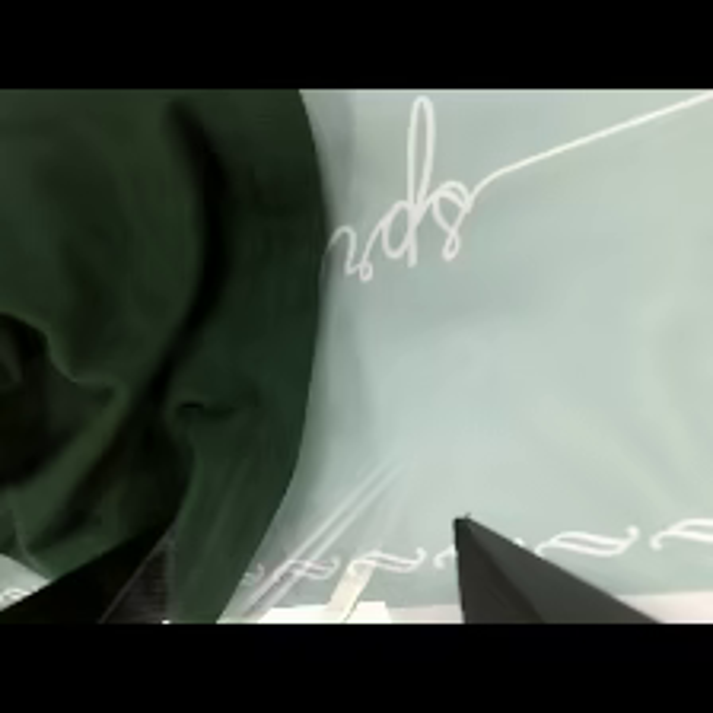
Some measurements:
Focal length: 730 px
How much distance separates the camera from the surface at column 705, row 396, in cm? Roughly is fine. 21 centimetres
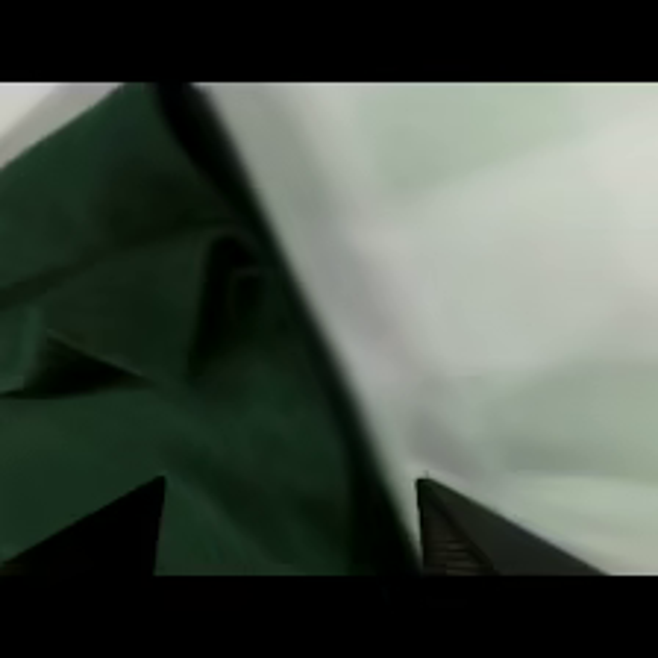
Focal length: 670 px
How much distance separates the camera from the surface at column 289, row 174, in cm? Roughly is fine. 16 centimetres
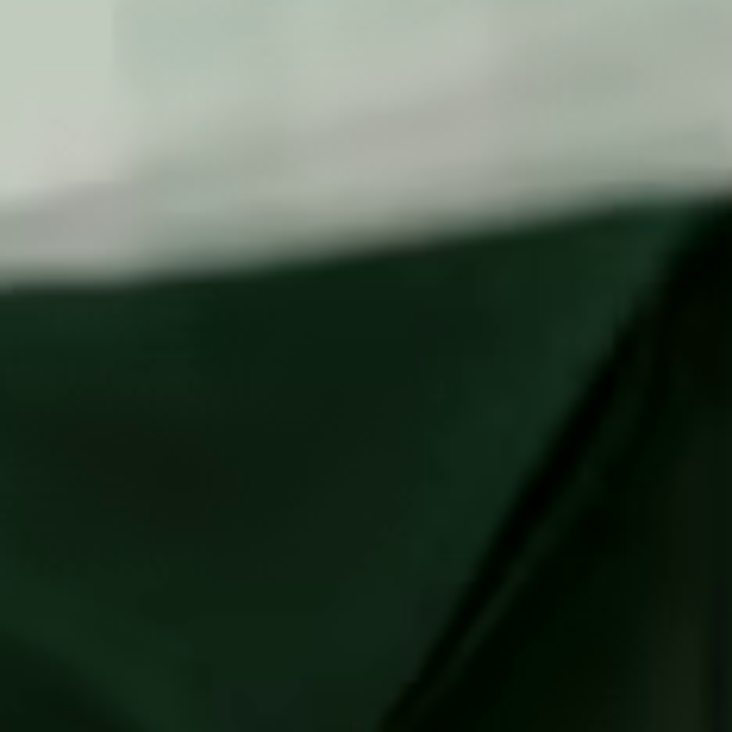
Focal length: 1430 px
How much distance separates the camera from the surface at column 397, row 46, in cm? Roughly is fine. 26 centimetres
